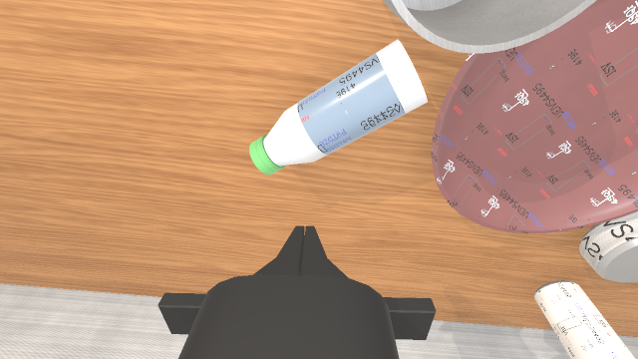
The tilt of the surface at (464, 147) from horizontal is 23 deg.
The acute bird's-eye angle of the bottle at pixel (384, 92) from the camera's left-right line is 33 deg.
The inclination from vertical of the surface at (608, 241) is 0 deg.
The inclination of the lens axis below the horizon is 52 deg.
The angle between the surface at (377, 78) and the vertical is 49 deg.
